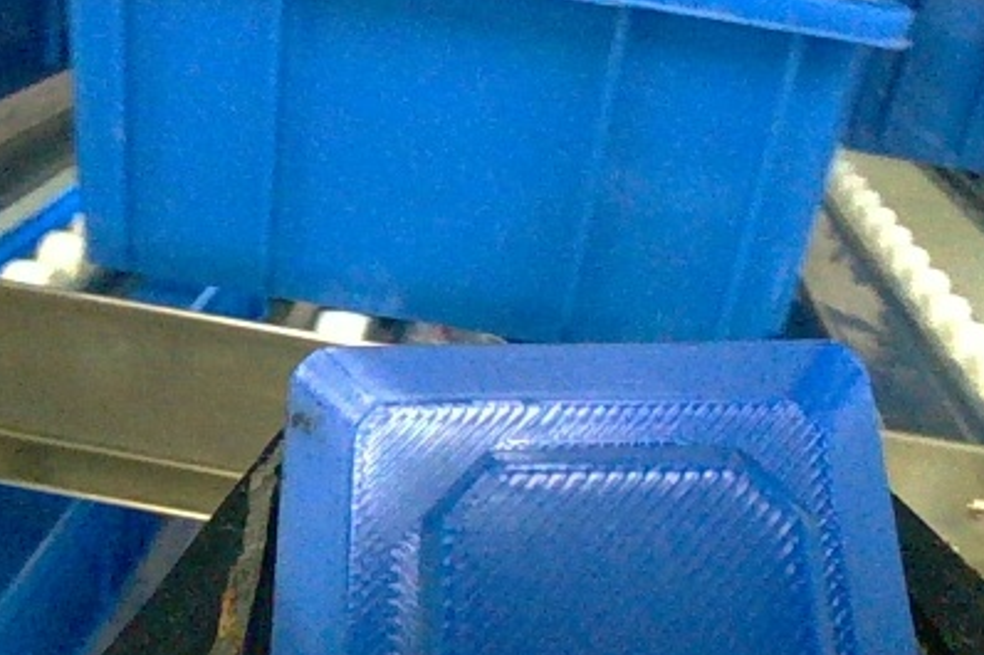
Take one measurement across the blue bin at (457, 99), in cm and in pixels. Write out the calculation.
Actual size ~ 30.7 cm
Edge pixels: (76, 55), (835, 143)
Size in the image = sqrt((835 - 76)**2 + (143 - 55)**2) = 764 px
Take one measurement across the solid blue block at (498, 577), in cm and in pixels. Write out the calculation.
Actual size ~ 4.3 cm
Edge pixels: (278, 577), (901, 577)
Size in the image = 901 - 278 = 623 px
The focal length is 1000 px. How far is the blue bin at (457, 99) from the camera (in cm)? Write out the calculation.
Depth = focal length * actual size / size in the image = 1000 * 30.7 / 764 = 40.2 cm
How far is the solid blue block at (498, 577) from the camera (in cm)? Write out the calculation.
Depth = focal length * actual size / size in the image = 1000 * 4.3 / 623 = 6.9 cm
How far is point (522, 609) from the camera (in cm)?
6.6
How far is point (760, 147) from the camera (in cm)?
39.2
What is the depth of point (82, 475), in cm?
42.5
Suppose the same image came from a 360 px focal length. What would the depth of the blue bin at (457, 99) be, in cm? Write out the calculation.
Depth = focal length * actual size / size in the image = 360 * 30.7 / 764 = 14.5 cm
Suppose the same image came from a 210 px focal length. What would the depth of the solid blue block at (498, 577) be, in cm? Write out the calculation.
Depth = focal length * actual size / size in the image = 210 * 4.3 / 623 = 1.4 cm
